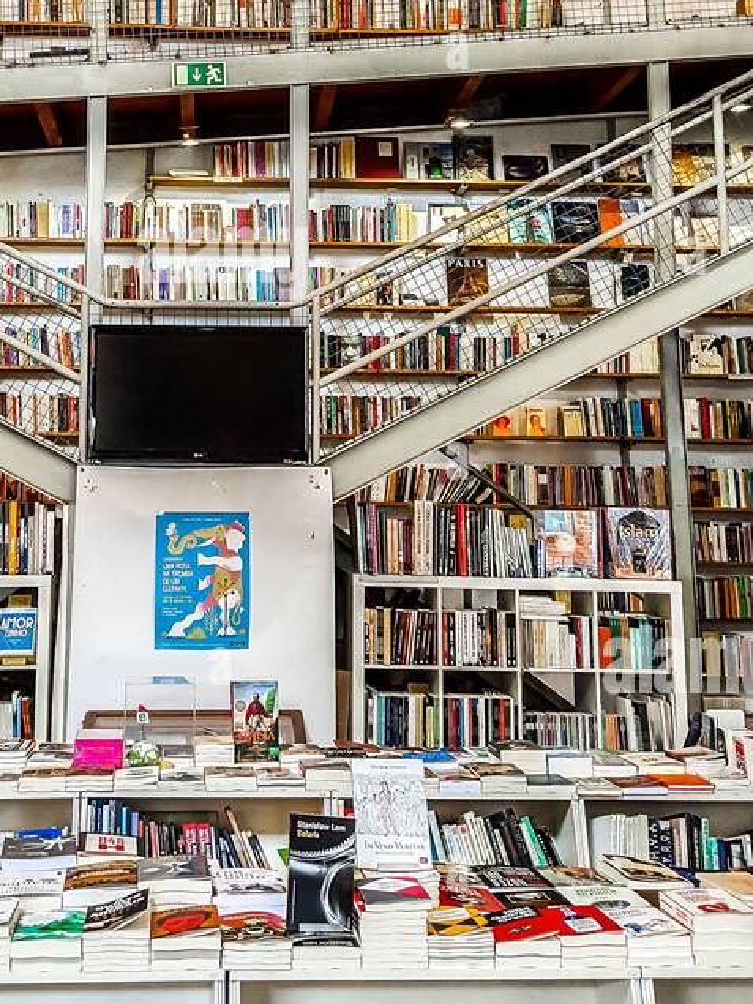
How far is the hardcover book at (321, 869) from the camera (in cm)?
231.2
